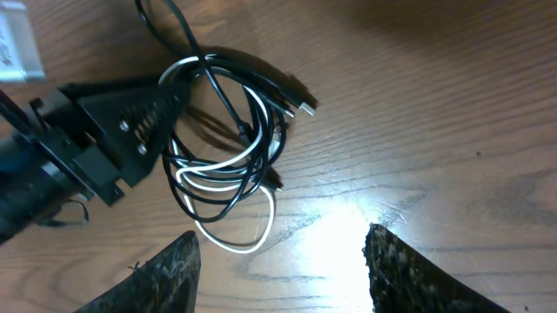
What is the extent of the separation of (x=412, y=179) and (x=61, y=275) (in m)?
0.458

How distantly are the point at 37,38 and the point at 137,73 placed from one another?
13.9 cm

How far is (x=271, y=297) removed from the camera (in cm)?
28.0

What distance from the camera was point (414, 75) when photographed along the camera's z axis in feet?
0.659

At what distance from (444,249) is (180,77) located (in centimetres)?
26.2

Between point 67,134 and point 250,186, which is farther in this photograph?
point 250,186

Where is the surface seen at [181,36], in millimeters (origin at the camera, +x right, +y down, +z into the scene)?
(-85, -108, 253)

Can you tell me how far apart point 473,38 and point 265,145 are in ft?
0.542

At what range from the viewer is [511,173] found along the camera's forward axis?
7.64 inches

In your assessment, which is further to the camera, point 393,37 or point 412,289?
point 393,37

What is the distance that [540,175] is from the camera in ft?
0.620

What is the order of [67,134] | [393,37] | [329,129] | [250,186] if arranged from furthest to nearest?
[250,186] → [329,129] → [393,37] → [67,134]

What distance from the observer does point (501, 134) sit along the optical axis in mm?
191

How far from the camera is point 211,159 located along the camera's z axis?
269 millimetres

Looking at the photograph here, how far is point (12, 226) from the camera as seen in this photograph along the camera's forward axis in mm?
173

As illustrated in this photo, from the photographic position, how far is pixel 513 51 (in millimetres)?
180

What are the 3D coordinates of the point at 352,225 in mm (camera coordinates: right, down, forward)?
(64, 59, 238)
